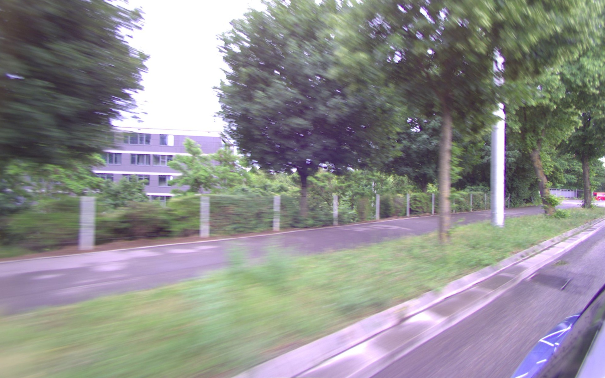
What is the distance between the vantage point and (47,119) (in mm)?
6103

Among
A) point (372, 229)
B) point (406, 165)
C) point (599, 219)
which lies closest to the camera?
point (372, 229)

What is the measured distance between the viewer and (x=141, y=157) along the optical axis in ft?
188

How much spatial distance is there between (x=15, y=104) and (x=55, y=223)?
2.24 metres

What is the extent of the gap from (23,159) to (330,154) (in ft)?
26.1

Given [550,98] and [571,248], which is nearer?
[571,248]

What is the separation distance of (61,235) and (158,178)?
54.9 meters

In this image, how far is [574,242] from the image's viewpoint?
8.34 metres

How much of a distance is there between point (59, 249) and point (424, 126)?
62.4 feet

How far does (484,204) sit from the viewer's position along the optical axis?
829 inches

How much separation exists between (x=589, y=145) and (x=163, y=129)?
188ft

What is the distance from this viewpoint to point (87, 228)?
660 cm

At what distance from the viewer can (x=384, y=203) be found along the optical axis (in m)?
15.1

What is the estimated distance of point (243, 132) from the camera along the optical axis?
11.8 m

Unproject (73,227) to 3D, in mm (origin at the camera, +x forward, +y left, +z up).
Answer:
(6447, 4638, -829)

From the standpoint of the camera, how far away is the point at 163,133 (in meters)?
56.9

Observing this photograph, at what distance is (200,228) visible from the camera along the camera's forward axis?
27.0 ft

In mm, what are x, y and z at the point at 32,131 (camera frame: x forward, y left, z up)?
(5819, 4939, 962)

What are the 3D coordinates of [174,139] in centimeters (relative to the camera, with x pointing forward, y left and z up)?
(5712, 2266, 805)

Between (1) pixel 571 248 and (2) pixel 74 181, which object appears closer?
(1) pixel 571 248

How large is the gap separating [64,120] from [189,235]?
383 centimetres

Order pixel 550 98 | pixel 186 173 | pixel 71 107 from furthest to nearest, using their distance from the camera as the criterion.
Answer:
pixel 186 173 → pixel 550 98 → pixel 71 107

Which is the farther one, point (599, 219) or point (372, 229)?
point (599, 219)
